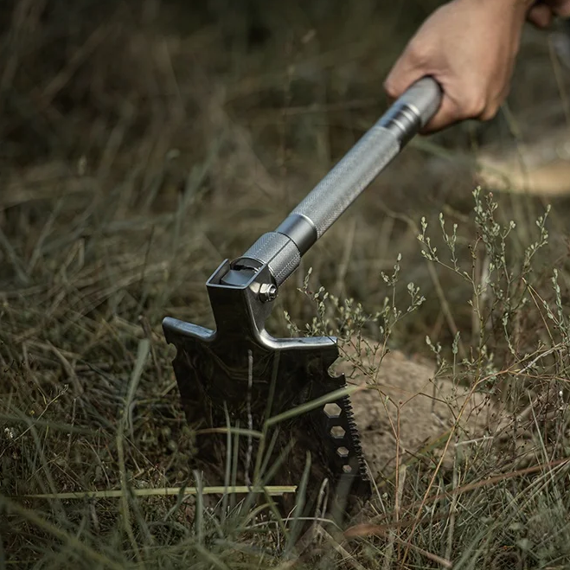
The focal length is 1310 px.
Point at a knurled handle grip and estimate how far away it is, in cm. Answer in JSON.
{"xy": [346, 181], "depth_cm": 104.1}
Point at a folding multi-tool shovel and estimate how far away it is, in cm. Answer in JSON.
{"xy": [287, 364], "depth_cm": 93.8}
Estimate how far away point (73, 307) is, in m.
1.168
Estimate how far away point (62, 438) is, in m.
0.978
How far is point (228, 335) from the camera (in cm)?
94.1
